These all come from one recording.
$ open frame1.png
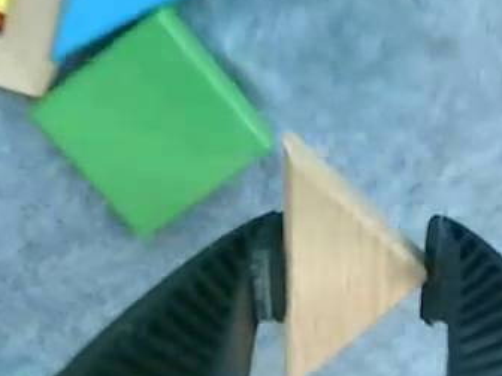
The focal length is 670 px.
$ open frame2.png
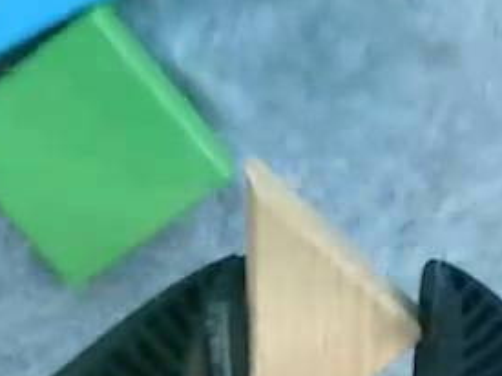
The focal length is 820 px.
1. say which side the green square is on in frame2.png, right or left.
Left.
